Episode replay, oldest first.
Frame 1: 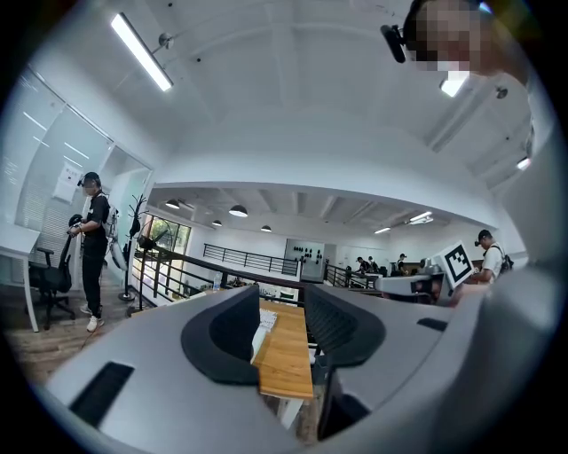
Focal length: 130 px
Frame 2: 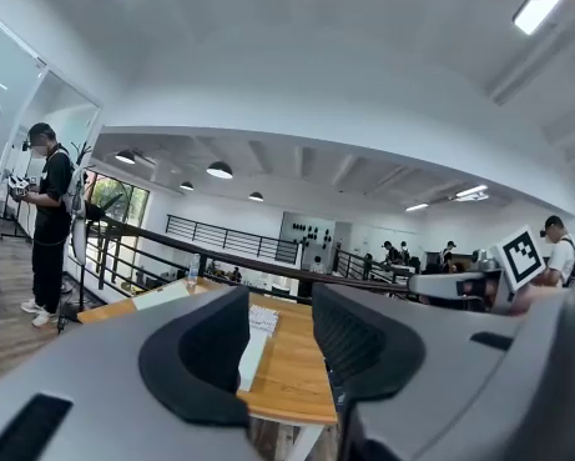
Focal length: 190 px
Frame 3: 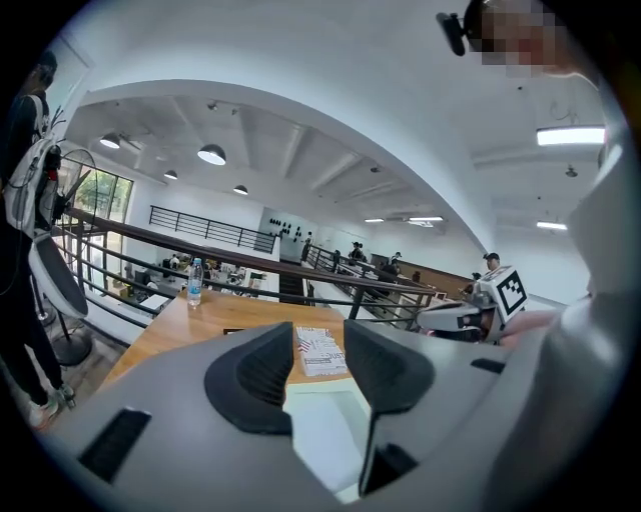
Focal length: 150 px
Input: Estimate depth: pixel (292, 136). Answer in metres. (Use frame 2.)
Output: 1.55 metres.
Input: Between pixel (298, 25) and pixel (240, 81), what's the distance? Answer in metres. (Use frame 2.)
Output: 1.17 metres.
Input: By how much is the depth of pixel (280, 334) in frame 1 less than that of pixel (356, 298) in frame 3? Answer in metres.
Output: 0.59 metres.
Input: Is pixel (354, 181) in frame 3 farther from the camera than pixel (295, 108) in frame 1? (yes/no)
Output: Yes.
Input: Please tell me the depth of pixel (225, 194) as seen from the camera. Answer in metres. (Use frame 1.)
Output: 5.44 metres.
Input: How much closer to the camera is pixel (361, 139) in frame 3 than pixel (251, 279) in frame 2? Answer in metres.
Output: 5.72 metres.
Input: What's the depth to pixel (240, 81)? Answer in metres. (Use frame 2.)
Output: 1.59 metres.
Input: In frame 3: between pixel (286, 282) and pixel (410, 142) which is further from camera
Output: Pixel (286, 282).
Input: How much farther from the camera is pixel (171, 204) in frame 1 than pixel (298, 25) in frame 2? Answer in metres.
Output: 2.36 metres.
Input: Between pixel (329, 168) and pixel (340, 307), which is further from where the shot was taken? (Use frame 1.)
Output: Pixel (329, 168).
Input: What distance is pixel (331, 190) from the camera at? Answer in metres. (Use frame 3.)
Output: 5.90 metres.
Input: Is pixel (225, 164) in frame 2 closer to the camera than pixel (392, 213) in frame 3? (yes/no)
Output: Yes.
